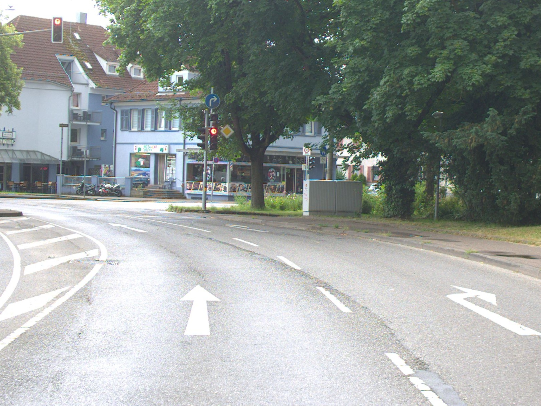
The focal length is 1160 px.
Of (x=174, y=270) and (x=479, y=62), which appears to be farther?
(x=479, y=62)

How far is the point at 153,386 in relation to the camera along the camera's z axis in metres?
8.33

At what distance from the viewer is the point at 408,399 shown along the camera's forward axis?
26.4ft

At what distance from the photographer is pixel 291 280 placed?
55.9 feet

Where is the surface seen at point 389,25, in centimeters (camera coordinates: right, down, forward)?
(287, -424, 2781)

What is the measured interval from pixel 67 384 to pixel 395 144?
27610 mm

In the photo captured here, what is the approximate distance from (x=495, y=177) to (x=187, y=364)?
20.9 meters

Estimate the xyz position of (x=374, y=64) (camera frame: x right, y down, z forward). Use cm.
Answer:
(268, -355, 2982)

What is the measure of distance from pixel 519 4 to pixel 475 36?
53.4 inches

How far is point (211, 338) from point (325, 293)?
14.8ft

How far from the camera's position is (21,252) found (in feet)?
71.5

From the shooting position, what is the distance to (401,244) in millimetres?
25575

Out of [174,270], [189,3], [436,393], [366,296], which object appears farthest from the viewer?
[189,3]

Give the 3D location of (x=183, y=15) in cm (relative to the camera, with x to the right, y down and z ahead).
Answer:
(-248, -532, 3312)

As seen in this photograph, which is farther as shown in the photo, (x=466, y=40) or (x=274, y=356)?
(x=466, y=40)

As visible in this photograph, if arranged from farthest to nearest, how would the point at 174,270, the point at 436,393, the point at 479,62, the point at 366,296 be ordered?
the point at 479,62, the point at 174,270, the point at 366,296, the point at 436,393

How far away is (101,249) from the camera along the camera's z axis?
2291 centimetres

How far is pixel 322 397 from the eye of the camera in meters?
8.09

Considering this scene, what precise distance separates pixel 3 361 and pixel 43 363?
1.37 feet

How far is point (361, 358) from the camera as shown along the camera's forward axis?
9801 millimetres

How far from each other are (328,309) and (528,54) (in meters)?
15.7

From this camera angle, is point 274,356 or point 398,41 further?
point 398,41

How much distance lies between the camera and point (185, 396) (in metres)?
8.03
